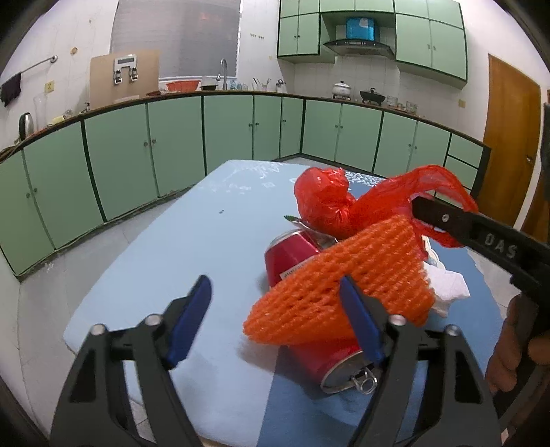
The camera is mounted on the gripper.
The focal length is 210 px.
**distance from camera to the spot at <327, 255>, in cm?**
12.1 centimetres

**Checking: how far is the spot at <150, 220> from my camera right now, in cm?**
121.1 centimetres

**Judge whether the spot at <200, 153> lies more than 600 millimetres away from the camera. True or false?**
True

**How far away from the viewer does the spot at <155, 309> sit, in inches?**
6.9 inches

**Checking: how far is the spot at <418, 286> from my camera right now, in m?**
0.100 metres

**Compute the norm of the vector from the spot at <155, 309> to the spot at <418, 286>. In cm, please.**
22.4 centimetres

